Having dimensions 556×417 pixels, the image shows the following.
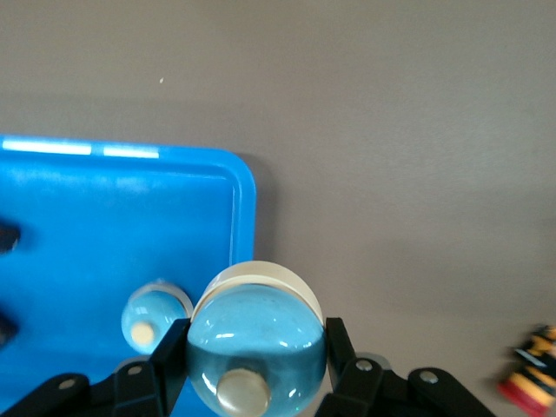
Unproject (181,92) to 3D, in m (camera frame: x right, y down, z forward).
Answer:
(-0.091, -0.108, 0.307)

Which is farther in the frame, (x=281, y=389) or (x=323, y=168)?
(x=323, y=168)

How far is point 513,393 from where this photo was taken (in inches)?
11.31

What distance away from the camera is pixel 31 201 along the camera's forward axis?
0.33 meters

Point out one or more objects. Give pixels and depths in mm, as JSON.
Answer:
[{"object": "blue bell", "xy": [254, 346], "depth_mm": 121}]

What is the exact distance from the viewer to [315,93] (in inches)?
11.75

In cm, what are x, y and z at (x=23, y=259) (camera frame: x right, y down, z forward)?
(-25.9, 5.0, 33.6)

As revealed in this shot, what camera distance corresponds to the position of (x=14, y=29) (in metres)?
0.31

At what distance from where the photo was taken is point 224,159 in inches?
10.94

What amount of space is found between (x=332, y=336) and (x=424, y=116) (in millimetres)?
233

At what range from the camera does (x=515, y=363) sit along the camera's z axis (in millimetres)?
308

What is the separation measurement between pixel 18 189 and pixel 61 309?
127 millimetres

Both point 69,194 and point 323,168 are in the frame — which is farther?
point 69,194

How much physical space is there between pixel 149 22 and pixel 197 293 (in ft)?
0.84

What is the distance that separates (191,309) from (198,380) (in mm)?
201

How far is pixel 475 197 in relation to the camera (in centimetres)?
29.8

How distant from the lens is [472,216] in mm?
300

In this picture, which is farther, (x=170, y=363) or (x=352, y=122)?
(x=352, y=122)
